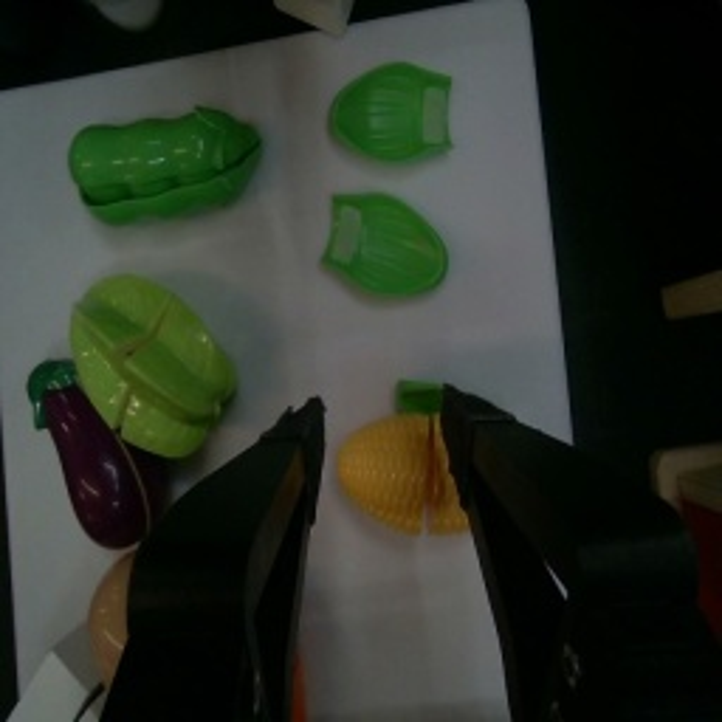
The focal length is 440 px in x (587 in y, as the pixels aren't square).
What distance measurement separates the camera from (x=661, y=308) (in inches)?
7.80

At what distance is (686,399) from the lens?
0.195 m

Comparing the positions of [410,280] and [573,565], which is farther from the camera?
[410,280]

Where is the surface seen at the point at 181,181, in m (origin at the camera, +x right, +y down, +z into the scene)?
(-0.077, -0.056, 0.187)

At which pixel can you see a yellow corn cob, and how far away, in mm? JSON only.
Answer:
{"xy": [401, 472], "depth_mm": 177}

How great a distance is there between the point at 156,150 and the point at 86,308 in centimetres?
5.7

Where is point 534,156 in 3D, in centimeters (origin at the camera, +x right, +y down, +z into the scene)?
(7.9, -7.0, 20.4)

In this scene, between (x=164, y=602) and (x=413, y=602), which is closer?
(x=164, y=602)

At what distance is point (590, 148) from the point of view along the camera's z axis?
8.02 inches

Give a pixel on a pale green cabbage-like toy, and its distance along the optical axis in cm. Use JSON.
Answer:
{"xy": [150, 359], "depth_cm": 17.0}

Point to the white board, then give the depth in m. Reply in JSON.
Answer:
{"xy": [503, 227], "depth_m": 0.203}

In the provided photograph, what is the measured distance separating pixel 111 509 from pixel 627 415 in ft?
0.729

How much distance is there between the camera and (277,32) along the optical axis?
0.694 ft

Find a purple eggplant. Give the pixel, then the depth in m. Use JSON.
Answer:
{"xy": [100, 475], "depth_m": 0.177}

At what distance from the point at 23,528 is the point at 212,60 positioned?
0.612 ft

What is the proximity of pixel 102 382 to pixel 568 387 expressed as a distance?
19.5 centimetres

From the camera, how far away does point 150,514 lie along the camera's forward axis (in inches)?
7.39

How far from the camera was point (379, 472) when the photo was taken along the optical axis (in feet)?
0.585

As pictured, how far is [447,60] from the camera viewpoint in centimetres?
20.8

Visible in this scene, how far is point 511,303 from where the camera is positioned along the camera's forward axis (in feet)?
0.658
